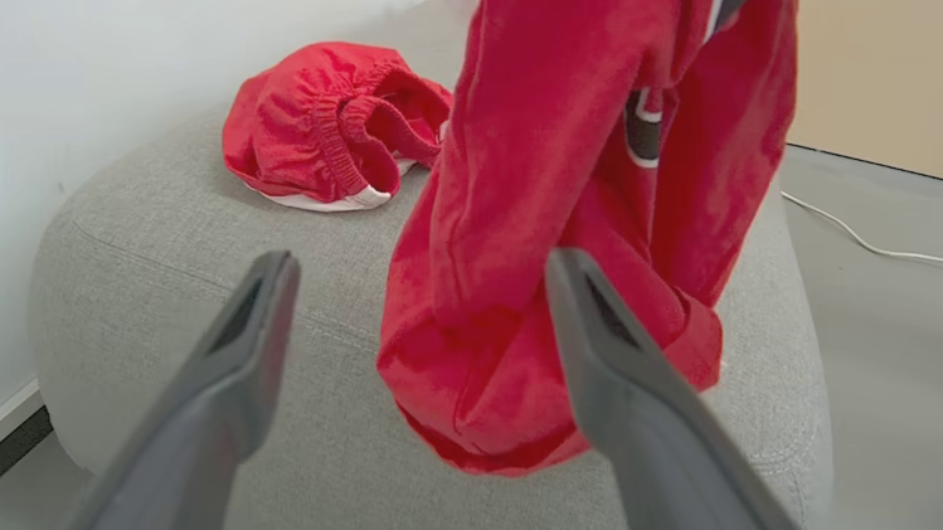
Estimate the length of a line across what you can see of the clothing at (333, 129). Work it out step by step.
Actual size ~ 12.2 cm
Edges: (321, 210), (347, 43)
Size in pixels = sqrt((347 - 321)**2 + (210 - 43)**2) = 169 px
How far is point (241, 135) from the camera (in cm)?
42.8
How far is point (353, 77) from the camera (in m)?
0.417
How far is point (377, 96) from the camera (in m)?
0.419
